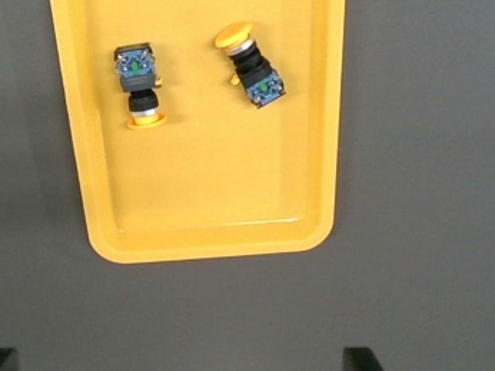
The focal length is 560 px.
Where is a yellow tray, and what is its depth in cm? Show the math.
Pixel: (233, 178)
Edges: (68, 102), (339, 88)
Size in pixels = √((339 - 68)² + (102 - 88)²) = 271 px
Actual size ≈ 26.4 cm
Depth = focal length · actual size / size in pixels = 560 · 26.4 / 271 = 54.6 cm
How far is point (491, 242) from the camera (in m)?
0.655
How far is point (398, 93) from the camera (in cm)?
57.3
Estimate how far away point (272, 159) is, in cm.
59.8
